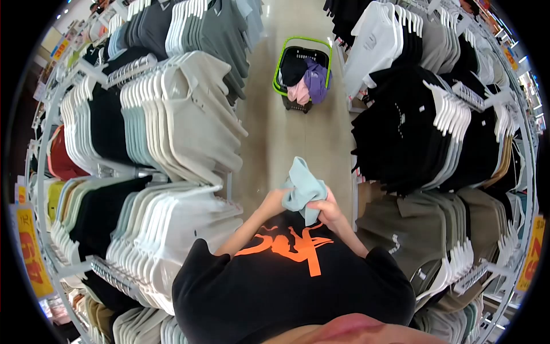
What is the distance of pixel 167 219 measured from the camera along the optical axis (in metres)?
0.41

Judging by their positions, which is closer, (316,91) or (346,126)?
(316,91)

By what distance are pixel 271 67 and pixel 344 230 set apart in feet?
5.99

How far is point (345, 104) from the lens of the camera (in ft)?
4.93

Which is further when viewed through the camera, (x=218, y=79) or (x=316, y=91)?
(x=316, y=91)

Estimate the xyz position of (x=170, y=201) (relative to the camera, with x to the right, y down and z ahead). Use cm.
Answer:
(-32.3, 7.8, 44.6)

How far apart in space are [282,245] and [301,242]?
0.06 m

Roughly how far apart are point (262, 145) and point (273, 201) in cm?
111.5

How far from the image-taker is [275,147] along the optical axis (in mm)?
1565

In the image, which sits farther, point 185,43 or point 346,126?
point 346,126

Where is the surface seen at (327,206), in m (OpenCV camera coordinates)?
(0.087, 0.058, 0.320)

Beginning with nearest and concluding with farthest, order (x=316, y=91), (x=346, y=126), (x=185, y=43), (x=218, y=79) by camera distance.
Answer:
(x=185, y=43) < (x=218, y=79) < (x=316, y=91) < (x=346, y=126)

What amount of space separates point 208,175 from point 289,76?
84.9cm

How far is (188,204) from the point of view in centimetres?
49.3

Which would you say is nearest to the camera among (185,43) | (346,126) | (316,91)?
(185,43)

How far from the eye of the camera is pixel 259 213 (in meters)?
0.48

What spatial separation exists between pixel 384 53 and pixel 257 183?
4.465 feet

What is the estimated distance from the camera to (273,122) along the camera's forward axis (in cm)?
157.7

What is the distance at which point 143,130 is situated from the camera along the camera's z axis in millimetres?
414

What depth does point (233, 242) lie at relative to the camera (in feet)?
1.42

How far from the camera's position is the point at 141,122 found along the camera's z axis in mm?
406

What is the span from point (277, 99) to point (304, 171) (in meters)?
1.46

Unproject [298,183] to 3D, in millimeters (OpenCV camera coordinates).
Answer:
(32, 16, 323)
